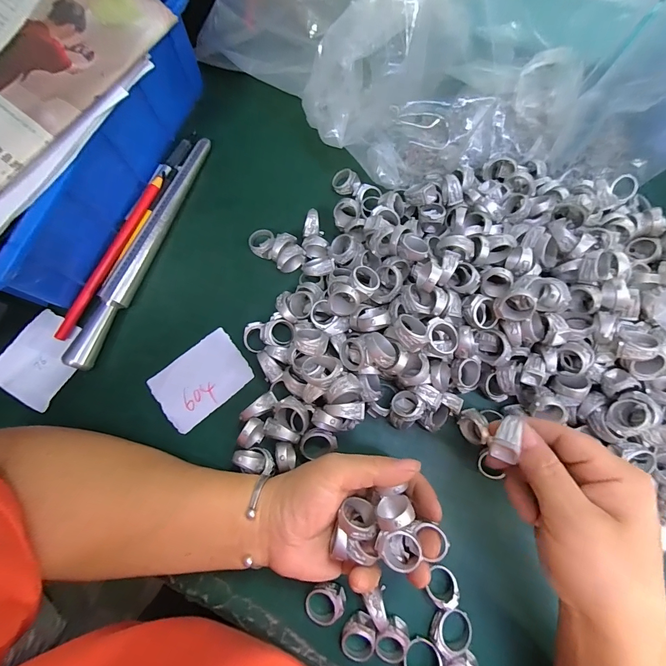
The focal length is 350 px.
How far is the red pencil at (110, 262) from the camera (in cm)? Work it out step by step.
Edges: (163, 172), (57, 339)
Actual span across the line of sight ≈ 17.6 cm
Span in the image = sqrt((163 - 57)^2 + (339 - 172)^2) = 198 px
Distance from the camera = focal length * actual span / span in the image = 350 * 17.6 / 198 = 31.1 cm
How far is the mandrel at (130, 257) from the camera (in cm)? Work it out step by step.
Edges: (197, 141), (75, 370)
Actual span across the line of sight ≈ 23.0 cm
Span in the image = sqrt((197 - 75)^2 + (370 - 141)^2) = 259 px
Distance from the camera = focal length * actual span / span in the image = 350 * 23.0 / 259 = 31.1 cm
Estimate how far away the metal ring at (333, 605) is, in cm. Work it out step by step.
Edges: (325, 583), (325, 627)
Actual span across the line of sight ≈ 3.2 cm
Span in the image = 627 - 583 = 44 px
Distance from the camera = focal length * actual span / span in the image = 350 * 3.2 / 44 = 25.5 cm
